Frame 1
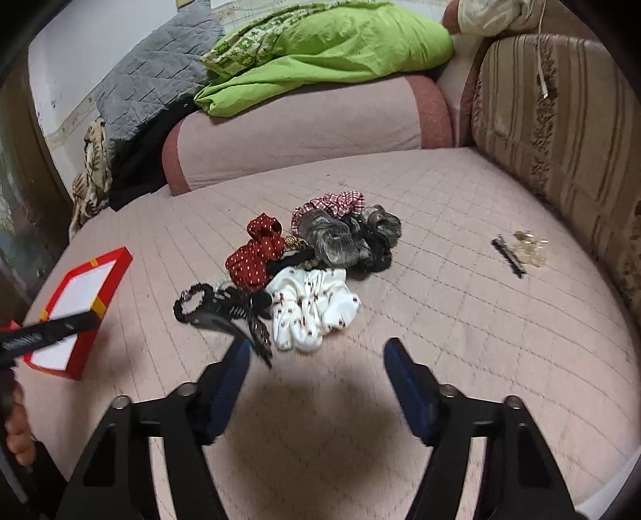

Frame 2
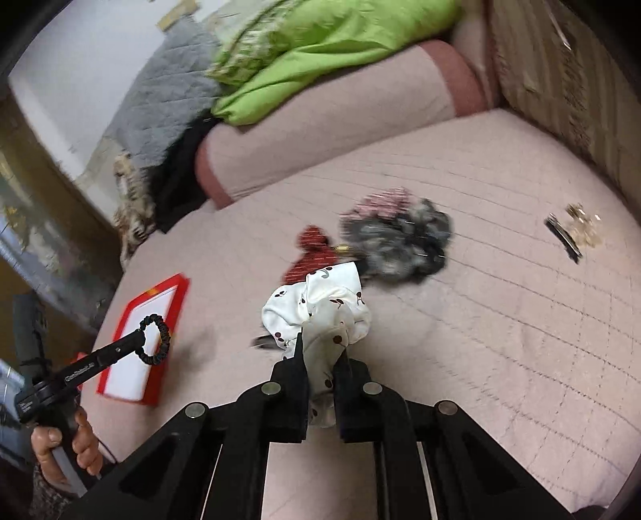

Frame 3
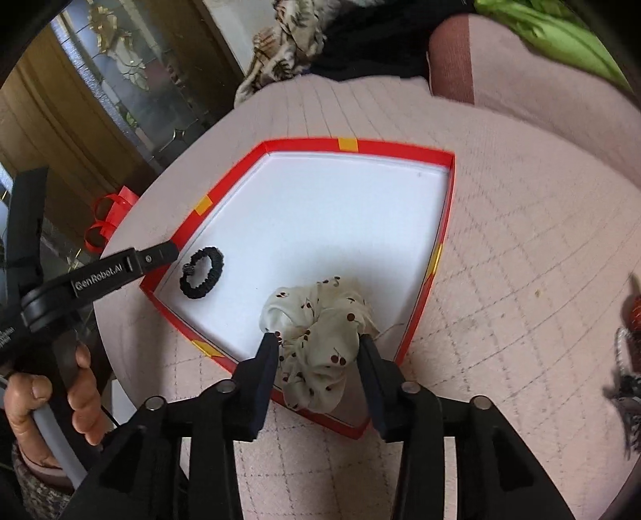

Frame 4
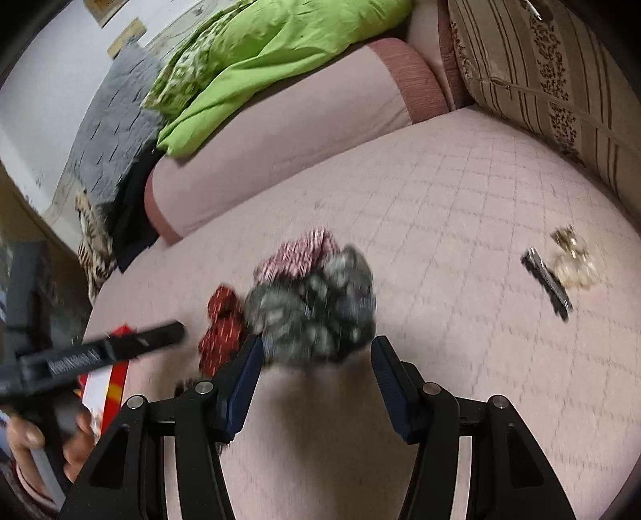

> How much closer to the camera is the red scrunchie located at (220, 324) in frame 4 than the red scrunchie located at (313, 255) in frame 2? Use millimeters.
50
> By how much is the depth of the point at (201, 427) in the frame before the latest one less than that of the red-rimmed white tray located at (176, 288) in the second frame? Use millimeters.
356
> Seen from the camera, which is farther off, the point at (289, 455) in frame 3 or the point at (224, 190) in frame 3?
point at (224, 190) in frame 3
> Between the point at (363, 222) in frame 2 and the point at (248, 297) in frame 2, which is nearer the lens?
point at (363, 222) in frame 2
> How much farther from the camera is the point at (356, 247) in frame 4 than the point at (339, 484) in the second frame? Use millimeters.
103
